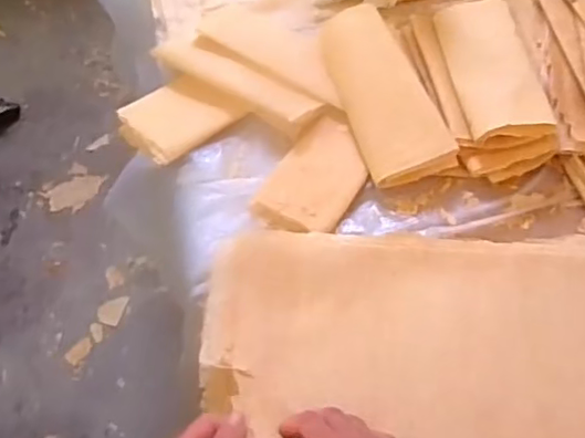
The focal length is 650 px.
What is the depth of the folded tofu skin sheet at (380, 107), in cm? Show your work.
Edge pixels: (344, 9), (420, 180)
True size ≈ 24.9 cm
Size in pixels = √((420 - 344)² + (180 - 9)²) = 187 px
Depth = focal length · true size / size in pixels = 650 · 24.9 / 187 = 86.6 cm
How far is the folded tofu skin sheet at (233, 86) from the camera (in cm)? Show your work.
Edge pixels: (160, 46), (309, 121)
True size ≈ 23.2 cm
Size in pixels = √((309 - 160)² + (121 - 46)²) = 167 px
Depth = focal length · true size / size in pixels = 650 · 23.2 / 167 = 90.3 cm
